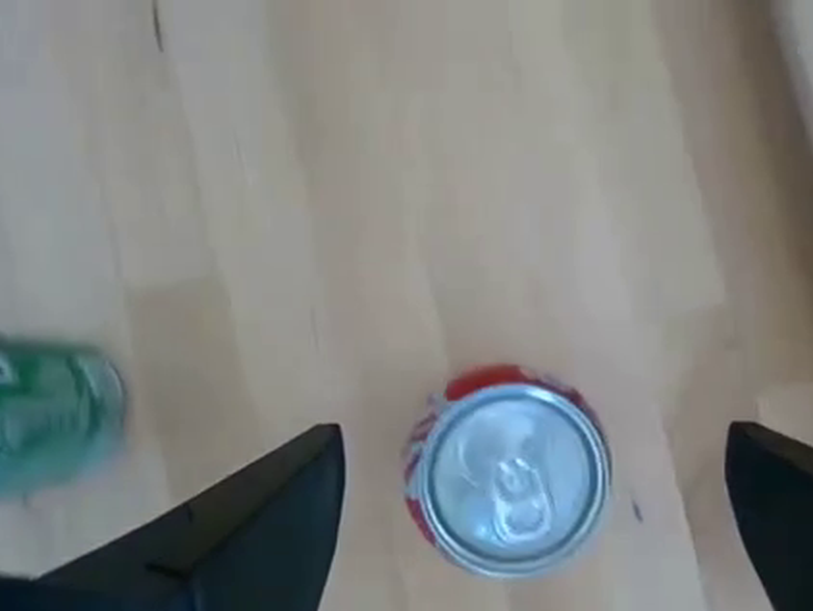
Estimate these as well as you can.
<question>At which pixel can you see a red can, and how far away, in inches?</question>
<answer>(509, 478), 6.8 inches</answer>
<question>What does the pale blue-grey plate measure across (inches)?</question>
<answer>I don't see any pale blue-grey plate in this image.</answer>
